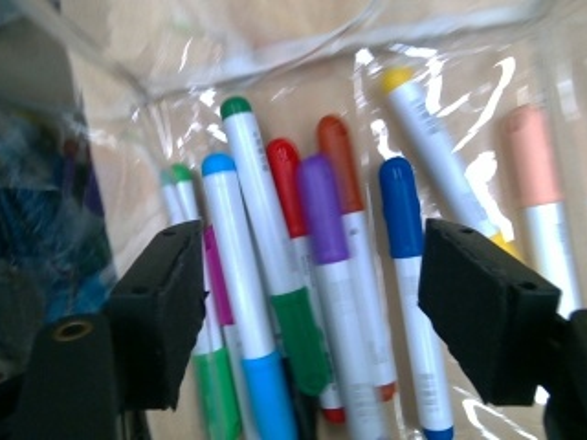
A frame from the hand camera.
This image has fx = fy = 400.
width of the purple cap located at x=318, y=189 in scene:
1.4 cm
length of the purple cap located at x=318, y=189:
4.7 cm
